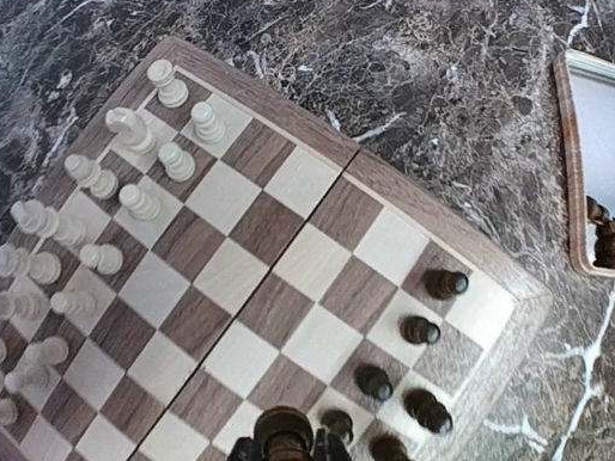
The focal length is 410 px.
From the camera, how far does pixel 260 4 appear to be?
265mm

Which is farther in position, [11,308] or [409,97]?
[409,97]

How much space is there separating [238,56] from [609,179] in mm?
280

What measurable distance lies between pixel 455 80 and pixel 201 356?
0.23m

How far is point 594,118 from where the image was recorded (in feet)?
0.83

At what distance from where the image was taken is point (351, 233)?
0.21 metres

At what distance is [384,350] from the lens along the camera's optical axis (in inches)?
7.87

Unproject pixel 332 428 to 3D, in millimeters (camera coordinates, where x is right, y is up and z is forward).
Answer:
(13, -95, 182)

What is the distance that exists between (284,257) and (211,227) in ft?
0.14

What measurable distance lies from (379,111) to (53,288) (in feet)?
0.74

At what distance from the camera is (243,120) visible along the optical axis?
22.0 centimetres

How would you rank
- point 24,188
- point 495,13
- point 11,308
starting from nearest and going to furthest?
point 11,308 → point 24,188 → point 495,13

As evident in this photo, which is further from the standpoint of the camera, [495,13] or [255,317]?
[495,13]

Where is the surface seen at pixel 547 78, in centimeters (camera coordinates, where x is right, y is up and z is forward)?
(18.2, 11.4, 26.0)

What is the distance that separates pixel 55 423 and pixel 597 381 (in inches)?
13.62

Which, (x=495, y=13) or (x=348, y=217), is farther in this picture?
(x=495, y=13)

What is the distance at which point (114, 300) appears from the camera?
0.20m

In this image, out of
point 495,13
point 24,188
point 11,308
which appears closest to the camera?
point 11,308

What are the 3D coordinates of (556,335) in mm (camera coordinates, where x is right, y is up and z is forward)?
(162, -66, 227)

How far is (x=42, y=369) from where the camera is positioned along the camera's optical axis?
19.0 centimetres

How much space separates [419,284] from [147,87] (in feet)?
0.63

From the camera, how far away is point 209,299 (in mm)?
202

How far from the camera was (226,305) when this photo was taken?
7.96 inches
